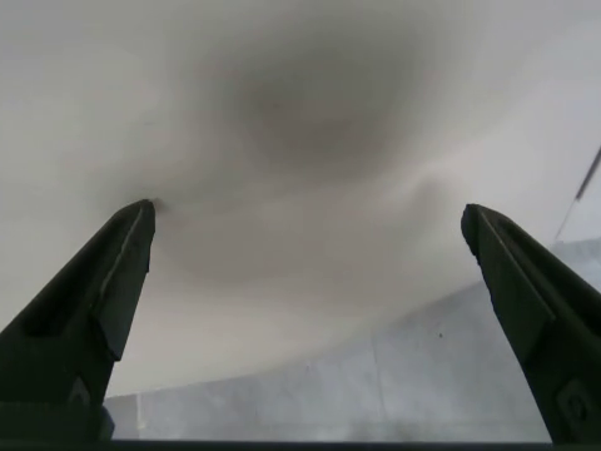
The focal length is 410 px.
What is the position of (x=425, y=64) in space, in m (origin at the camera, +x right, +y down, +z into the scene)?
(0.046, -0.060, 0.153)

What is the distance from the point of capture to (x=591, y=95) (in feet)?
0.623

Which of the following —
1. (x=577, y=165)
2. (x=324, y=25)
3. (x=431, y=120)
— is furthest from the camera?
(x=577, y=165)

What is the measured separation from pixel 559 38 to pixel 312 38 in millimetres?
91

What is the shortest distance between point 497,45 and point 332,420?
0.672 metres

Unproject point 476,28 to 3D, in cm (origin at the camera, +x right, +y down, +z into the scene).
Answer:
(6.0, -6.7, 14.1)

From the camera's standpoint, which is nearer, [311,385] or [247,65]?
[247,65]

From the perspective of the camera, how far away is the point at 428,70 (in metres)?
0.157

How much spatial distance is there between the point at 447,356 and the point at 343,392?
184mm

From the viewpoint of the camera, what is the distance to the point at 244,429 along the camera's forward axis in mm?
767

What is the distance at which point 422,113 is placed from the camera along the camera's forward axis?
0.178 meters

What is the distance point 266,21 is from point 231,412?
2.627 ft

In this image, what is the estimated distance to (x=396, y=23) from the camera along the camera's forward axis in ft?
0.437

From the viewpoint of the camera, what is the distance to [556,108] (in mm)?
196

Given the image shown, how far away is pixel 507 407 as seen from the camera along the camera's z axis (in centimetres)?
58.6

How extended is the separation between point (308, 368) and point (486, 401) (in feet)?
0.952

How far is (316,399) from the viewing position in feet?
2.355

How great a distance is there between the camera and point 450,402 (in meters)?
0.619

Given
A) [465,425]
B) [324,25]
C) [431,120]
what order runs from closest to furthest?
[324,25] < [431,120] < [465,425]

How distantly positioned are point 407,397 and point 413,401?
1.0 centimetres

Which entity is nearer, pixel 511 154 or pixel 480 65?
pixel 480 65

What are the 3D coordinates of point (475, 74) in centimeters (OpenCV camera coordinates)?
(6.9, -5.9, 16.3)
